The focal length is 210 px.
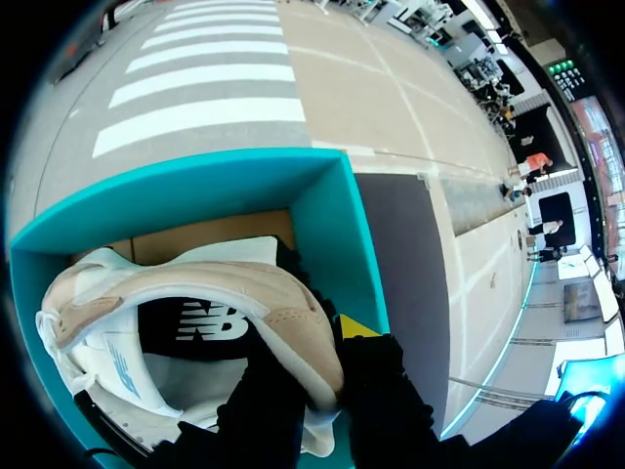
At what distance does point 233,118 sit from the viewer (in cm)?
98.0

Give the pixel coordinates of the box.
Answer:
(332, 225)

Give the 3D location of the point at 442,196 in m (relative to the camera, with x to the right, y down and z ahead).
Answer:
(1.156, -0.433, 1.779)

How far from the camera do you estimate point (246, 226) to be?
0.231 m

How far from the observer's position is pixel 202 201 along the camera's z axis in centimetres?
15.3

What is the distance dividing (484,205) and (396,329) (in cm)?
317.1

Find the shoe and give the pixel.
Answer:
(196, 304)

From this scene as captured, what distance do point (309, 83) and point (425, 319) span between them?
1.686 m

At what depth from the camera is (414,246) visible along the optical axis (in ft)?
1.191

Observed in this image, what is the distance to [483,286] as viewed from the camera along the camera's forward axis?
206.2 cm

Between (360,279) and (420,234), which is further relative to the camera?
(420,234)

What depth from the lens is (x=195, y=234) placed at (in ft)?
0.663

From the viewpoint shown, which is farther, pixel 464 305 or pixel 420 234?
pixel 464 305

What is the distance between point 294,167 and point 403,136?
1.894 meters

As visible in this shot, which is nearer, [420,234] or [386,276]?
[386,276]

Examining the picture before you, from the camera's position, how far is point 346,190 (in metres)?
0.141

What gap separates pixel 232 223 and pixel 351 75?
2030mm

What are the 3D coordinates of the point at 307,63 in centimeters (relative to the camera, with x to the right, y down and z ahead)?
(-16.5, -152.7, 129.0)

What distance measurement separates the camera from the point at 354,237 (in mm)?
145
